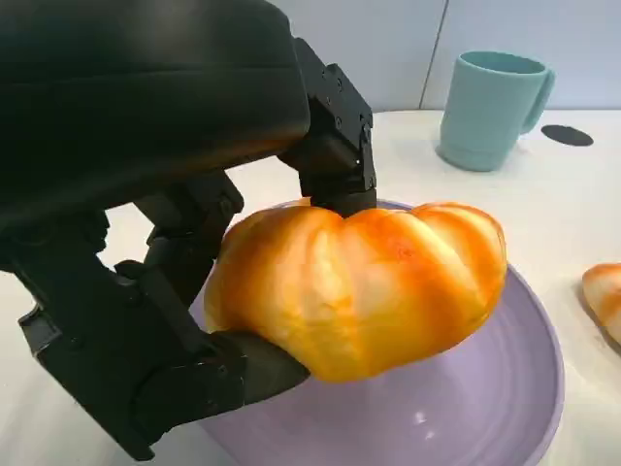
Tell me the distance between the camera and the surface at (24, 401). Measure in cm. Around 17.7 centimetres
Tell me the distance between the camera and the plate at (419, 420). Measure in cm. Around 17.9 centimetres
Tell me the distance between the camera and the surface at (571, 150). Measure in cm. Around 41.7 centimetres
